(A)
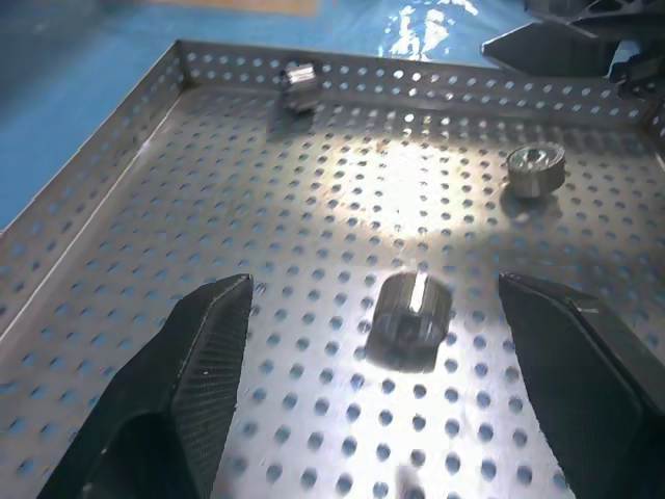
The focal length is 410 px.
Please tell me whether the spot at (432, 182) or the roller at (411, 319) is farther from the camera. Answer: The spot at (432, 182).
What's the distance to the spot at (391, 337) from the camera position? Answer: 20.0 cm.
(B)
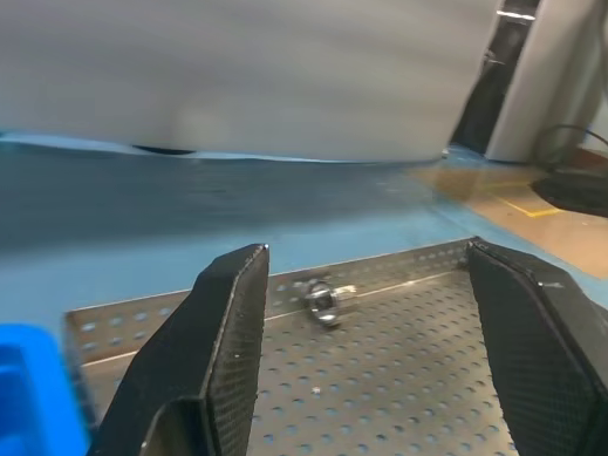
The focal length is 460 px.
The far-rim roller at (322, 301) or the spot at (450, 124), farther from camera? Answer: The spot at (450, 124).
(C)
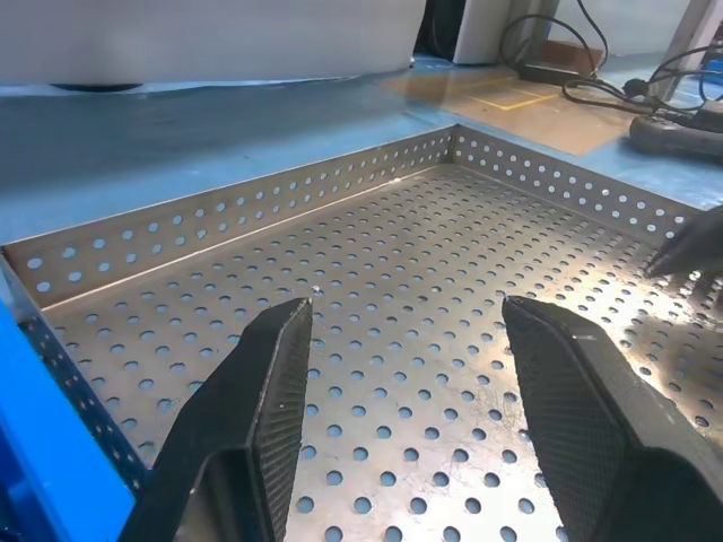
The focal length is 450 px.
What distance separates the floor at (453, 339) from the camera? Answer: 23.6 cm.
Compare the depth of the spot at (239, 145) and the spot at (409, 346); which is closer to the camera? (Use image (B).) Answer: The spot at (409, 346).
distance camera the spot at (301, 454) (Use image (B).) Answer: 24.6 cm.
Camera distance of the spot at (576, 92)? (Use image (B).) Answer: 98.0 cm.
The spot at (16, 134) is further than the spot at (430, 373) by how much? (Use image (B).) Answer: 22.5 cm.
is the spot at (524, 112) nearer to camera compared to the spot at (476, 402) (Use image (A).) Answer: No.
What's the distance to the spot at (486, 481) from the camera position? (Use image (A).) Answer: 16.5 cm.
